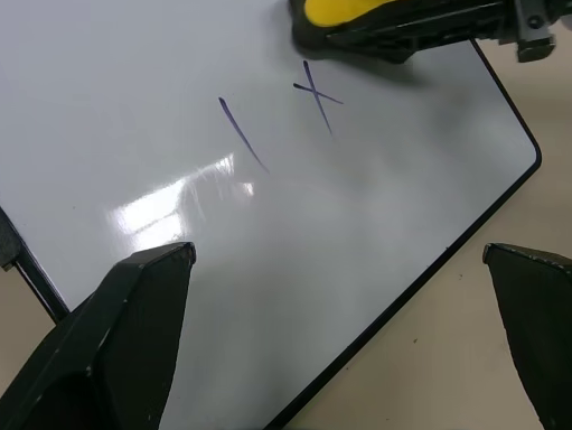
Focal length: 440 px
(1) If I'm looking through this camera, how far away is pixel (242, 169) in metres?
Solution: Pixel (242, 169) sits about 0.177m away.
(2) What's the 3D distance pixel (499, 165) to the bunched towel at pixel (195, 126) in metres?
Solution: I don't see a bunched towel.
(3) Which one is more distant from the lens: pixel (118, 213) or the short stroke at pixel (241, 134)?
Solution: The short stroke at pixel (241, 134) is more distant.
(4) What's the length of the vector from pixel (556, 327) to pixel (160, 270) in metres?
Solution: My estimate is 0.071m.
